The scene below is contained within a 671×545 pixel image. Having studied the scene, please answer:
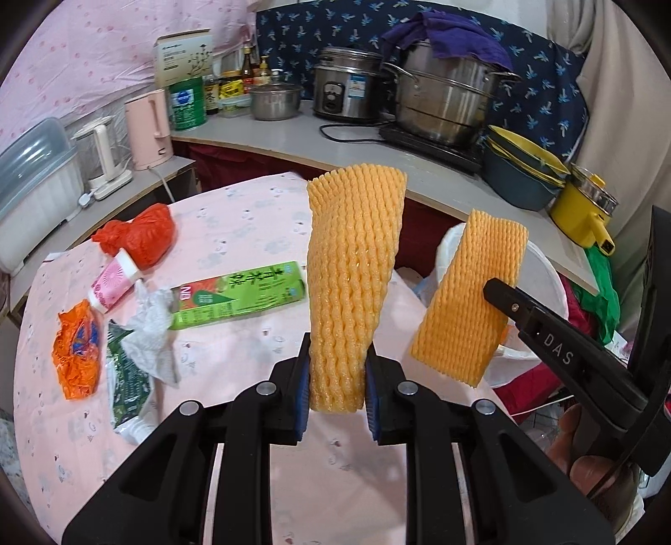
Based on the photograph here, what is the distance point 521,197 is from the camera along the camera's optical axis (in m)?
0.461

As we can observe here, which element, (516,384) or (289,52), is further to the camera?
(289,52)

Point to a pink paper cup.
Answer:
(111,287)

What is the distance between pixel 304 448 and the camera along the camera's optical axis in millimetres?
186

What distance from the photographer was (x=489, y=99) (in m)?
0.452

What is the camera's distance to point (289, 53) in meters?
0.853

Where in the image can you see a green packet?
(126,386)

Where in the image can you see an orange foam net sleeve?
(352, 268)

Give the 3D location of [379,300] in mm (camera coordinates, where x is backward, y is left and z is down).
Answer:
(-111, -19, 12)

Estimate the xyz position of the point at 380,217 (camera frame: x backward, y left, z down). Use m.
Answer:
(-0.122, -0.021, -0.027)

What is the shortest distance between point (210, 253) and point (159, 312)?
0.131 m

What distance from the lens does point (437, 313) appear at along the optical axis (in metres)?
0.186

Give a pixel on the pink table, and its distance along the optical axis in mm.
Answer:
(235, 344), 249 mm

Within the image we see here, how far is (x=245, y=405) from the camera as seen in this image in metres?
0.067

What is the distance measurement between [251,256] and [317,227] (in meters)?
0.226

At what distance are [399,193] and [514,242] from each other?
0.119 m

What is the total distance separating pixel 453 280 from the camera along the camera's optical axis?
18.5cm

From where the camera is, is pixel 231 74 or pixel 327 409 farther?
pixel 231 74

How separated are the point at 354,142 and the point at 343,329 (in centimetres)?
61.1

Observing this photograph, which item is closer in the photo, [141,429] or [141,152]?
[141,429]

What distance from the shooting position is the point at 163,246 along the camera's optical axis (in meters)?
0.312

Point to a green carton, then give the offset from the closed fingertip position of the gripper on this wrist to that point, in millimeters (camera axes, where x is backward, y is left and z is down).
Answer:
[239,294], offset (-141, 107, -10)

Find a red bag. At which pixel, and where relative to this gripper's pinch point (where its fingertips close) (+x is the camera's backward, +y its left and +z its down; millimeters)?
[143, 233], offset (-147, 263, -88)
